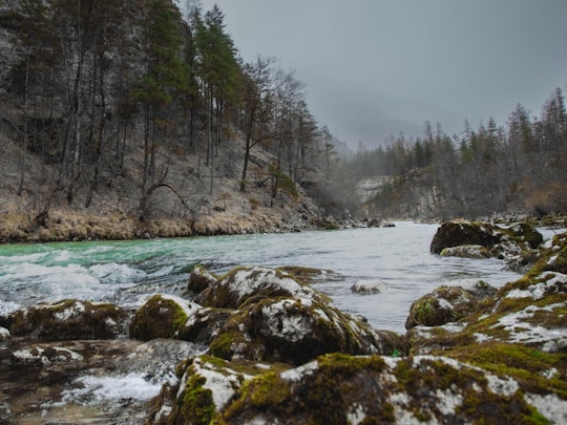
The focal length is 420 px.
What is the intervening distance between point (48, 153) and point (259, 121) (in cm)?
2155

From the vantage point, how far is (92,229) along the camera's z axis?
71.9 ft

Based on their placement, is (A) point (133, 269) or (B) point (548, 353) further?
(A) point (133, 269)

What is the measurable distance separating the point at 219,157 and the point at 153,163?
561 inches

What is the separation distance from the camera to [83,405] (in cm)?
395

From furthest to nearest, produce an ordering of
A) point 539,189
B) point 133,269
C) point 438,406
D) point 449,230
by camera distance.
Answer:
point 539,189
point 449,230
point 133,269
point 438,406

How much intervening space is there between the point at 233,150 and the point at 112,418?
46091 mm

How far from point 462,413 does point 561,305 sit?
3010mm

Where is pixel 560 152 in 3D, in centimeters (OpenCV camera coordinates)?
(3775, -918, 6971)

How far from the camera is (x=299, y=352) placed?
15.8ft

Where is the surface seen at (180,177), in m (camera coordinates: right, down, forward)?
(-9.38, -3.13, 36.09)

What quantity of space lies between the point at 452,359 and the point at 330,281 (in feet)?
28.0

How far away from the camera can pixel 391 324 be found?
290 inches

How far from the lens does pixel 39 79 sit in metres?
31.2

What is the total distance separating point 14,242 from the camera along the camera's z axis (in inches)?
694

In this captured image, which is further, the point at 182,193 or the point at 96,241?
the point at 182,193

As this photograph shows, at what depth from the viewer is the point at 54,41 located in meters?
29.2

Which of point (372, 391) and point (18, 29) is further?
point (18, 29)

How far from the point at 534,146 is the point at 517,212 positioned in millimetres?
23250

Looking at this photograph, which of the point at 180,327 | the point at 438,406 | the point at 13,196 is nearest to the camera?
the point at 438,406

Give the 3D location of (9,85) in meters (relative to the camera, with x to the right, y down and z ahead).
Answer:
(-22.95, -10.65, 30.58)

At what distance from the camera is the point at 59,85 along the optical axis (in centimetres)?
3236

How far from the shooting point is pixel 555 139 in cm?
7859
